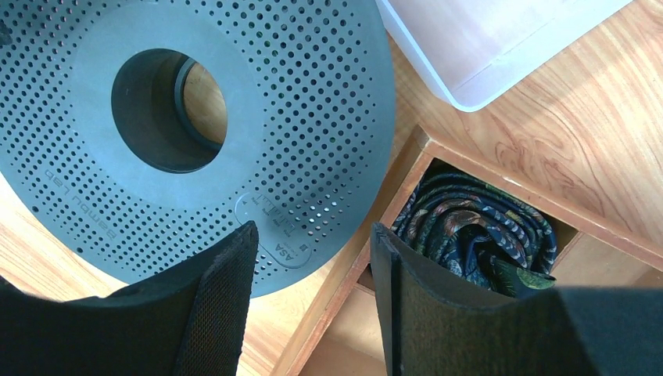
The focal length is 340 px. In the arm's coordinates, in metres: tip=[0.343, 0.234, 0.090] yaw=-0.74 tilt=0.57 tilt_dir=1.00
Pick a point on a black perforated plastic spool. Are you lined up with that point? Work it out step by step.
Black perforated plastic spool: pixel (293, 54)
Spot straight below the gripper: (318, 221)
Offset right in the image ~ -0.009 m
Offset up in the image ~ 0.074 m
Image right, in the arm's axes = (cos(yaw), sin(yaw)) = (cos(-0.74), sin(-0.74)) = (0.738, -0.674)
Image up, in the arm's axes = (-sin(yaw), cos(yaw)) = (0.674, 0.738)
Move = offset right * image right + offset up * image up = -0.009 * (0.738, -0.674) + 0.074 * (0.674, 0.738) = (0.043, 0.061) m
New position = tip + move = (0.343, 0.234) + (0.043, 0.061) = (0.386, 0.295) m
Distance to move = sqrt(0.043**2 + 0.061**2) = 0.075 m
Lined up (within 0.02 m)? 0.075 >= 0.02, so no
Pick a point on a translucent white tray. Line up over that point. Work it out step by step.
Translucent white tray: pixel (475, 43)
Spot straight below the gripper: (318, 221)
Offset right in the image ~ 0.079 m
Offset up in the image ~ 0.083 m
Image right, in the arm's axes = (cos(yaw), sin(yaw)) = (cos(-0.74), sin(-0.74)) = (0.738, -0.674)
Image up, in the arm's axes = (-sin(yaw), cos(yaw)) = (0.674, 0.738)
Move = offset right * image right + offset up * image up = 0.079 * (0.738, -0.674) + 0.083 * (0.674, 0.738) = (0.114, 0.008) m
New position = tip + move = (0.343, 0.234) + (0.114, 0.008) = (0.457, 0.242) m
Distance to move = sqrt(0.114**2 + 0.008**2) = 0.114 m
Lined up already (within 0.02 m)? 0.114 >= 0.02, so no
